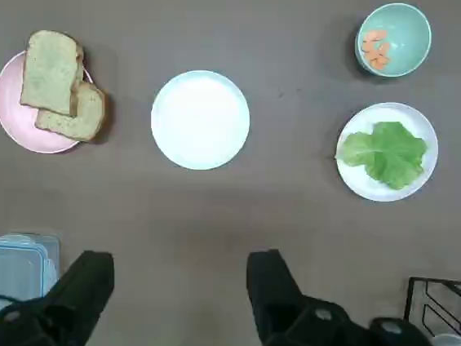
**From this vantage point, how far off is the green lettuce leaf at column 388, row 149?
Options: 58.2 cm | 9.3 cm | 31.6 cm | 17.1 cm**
58.2 cm

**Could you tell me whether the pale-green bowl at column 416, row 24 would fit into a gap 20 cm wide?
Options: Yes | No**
Yes

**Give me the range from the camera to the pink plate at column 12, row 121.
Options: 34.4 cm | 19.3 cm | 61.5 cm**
61.5 cm

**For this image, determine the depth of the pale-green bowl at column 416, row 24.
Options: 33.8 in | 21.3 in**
21.3 in

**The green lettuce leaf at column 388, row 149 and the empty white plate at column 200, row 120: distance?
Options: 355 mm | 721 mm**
355 mm

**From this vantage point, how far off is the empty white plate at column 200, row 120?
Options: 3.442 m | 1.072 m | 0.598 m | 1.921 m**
0.598 m

